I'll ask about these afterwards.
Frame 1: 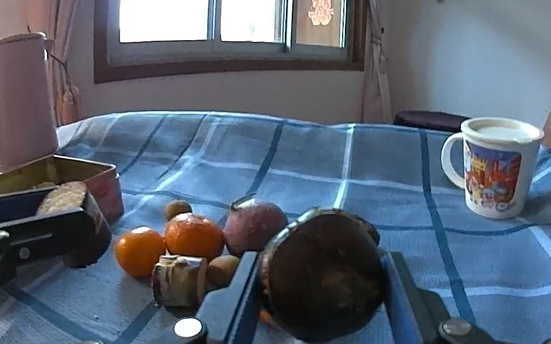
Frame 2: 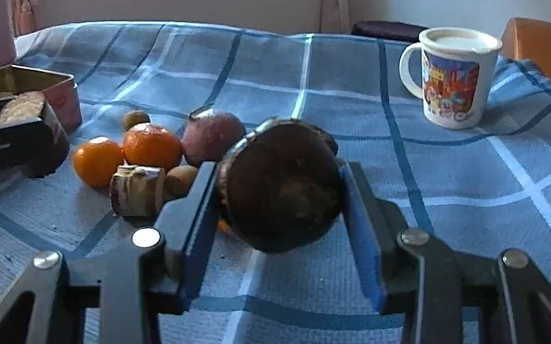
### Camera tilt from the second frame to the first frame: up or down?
up

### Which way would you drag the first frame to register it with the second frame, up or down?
up

